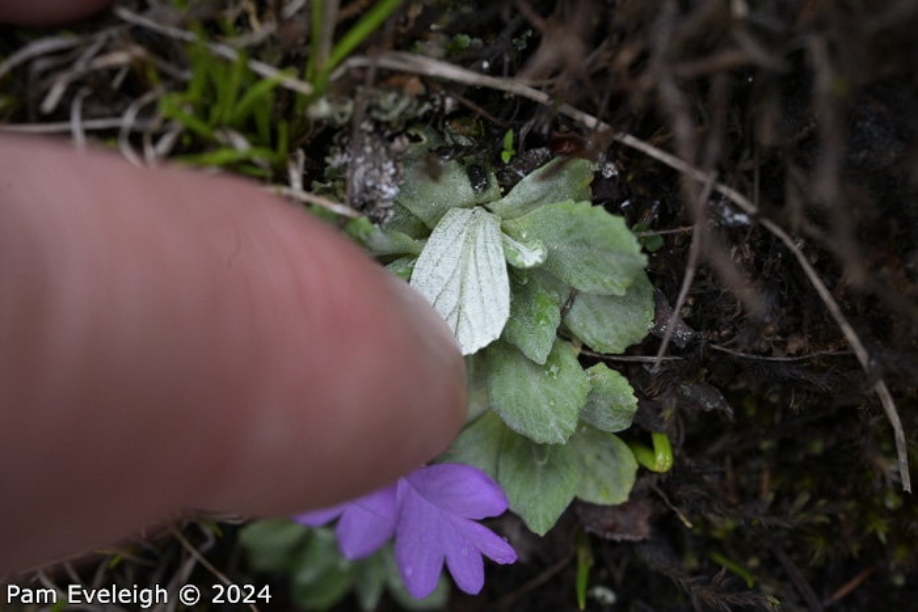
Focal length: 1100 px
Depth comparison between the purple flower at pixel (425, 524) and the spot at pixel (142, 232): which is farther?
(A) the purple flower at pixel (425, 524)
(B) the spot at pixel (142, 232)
A

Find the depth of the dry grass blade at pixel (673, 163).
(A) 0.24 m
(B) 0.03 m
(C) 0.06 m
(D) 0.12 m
C

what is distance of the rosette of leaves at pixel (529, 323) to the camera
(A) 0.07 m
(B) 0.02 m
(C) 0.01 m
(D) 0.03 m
A

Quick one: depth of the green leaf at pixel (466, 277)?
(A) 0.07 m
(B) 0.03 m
A

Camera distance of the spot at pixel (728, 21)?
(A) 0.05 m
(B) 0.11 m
A

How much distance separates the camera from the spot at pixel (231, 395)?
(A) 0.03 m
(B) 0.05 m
B

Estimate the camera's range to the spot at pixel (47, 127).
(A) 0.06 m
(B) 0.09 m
A

